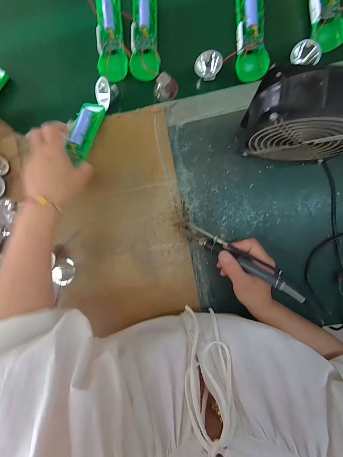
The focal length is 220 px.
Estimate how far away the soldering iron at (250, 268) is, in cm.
30.9
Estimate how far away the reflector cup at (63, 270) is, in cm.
37.7
